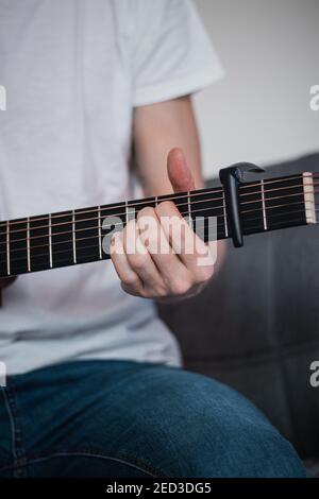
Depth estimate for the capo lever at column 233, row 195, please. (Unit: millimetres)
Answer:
~909 mm.
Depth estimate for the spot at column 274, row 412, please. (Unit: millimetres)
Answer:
~1315 mm.
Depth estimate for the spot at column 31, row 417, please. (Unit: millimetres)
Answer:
~1094 mm.
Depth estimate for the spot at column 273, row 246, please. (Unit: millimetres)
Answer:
~1350 mm.
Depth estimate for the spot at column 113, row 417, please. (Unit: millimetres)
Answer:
~1030 mm.
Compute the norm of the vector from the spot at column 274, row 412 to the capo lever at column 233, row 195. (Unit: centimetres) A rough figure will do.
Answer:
~50 cm.
